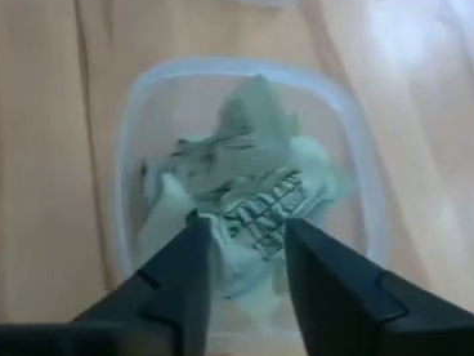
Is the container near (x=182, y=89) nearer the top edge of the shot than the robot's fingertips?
Yes.
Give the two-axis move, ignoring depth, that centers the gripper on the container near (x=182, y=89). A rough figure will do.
1 inch to the left; 1 inch up.
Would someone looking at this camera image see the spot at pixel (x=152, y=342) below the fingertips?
Yes.
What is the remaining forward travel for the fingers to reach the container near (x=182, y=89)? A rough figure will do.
~4 inches.
